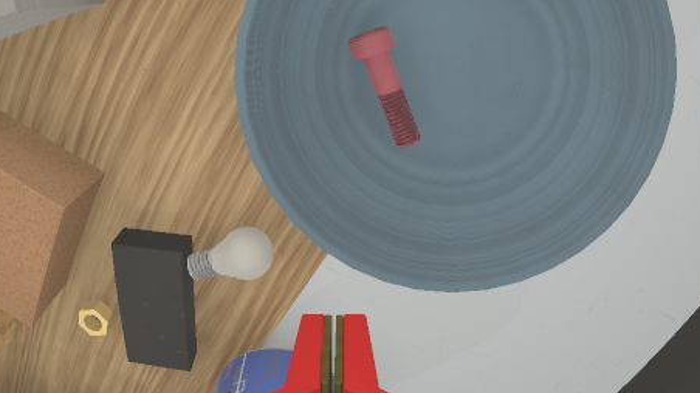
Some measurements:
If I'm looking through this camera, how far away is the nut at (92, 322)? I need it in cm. 22.4 cm
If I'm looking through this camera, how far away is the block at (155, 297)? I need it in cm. 20.3 cm
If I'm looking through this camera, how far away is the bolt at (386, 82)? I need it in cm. 17.0 cm
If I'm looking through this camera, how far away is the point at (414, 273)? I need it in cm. 18.0 cm
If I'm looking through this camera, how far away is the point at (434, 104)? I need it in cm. 18.7 cm
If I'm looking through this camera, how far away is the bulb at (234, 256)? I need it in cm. 19.1 cm
